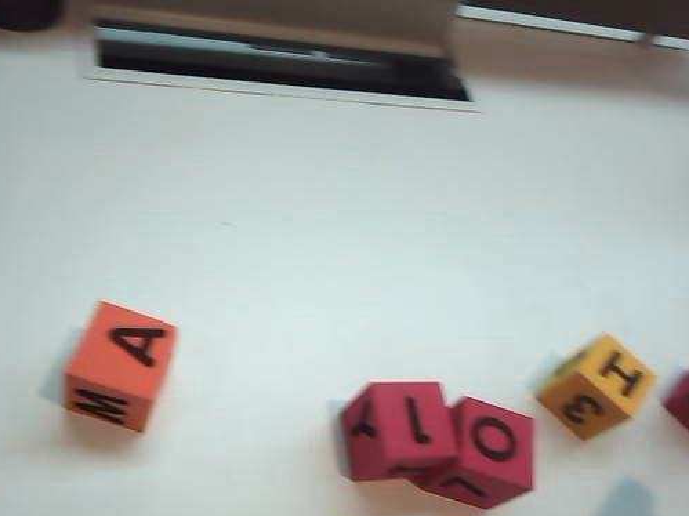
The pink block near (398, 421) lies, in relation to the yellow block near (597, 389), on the left side of it in the image.
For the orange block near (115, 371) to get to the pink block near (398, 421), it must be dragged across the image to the right.
